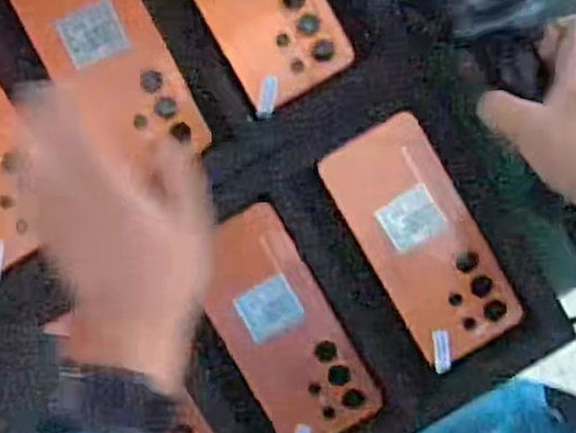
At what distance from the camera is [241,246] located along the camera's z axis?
54.8 centimetres

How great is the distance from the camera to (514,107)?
0.477 meters

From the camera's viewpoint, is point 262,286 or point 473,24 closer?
point 473,24

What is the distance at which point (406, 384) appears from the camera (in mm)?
571

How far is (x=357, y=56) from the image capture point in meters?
0.540

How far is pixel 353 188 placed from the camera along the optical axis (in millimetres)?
554

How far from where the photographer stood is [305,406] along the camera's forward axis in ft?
1.854

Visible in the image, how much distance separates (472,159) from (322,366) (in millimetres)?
178

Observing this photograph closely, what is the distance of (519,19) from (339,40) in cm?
11.7

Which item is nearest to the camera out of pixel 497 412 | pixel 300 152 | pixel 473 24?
pixel 473 24

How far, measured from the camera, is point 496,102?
483 mm

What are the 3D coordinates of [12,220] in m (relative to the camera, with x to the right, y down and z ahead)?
(-0.187, 0.003, 0.523)

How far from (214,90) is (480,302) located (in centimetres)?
23.8

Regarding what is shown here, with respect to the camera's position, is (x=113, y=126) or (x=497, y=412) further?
(x=497, y=412)

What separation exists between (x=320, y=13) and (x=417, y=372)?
259 millimetres

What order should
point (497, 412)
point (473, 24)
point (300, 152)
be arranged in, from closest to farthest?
point (473, 24) < point (300, 152) < point (497, 412)

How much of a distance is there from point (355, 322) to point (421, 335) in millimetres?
47

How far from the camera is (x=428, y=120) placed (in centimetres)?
55.5

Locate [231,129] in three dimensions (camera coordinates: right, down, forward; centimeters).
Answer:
(-3.9, -6.0, 53.8)

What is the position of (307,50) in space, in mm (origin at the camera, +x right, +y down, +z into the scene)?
(13, -113, 535)

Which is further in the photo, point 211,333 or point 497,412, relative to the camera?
point 497,412

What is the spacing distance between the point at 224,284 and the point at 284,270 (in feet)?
0.140

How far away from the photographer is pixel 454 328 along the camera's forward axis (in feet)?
1.867
